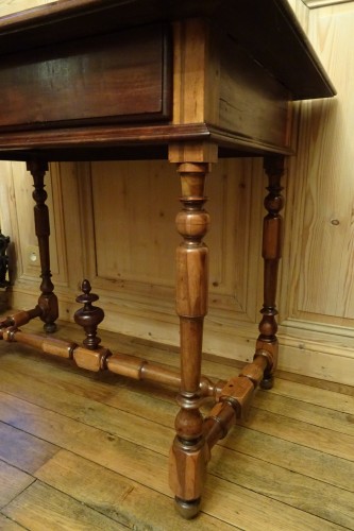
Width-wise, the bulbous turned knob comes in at 6.5 centimetres.
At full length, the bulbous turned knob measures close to 15.3 centimetres.
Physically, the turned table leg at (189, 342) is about 52.8 centimetres in length.
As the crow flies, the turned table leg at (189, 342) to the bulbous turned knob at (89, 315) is 40.9 centimetres.
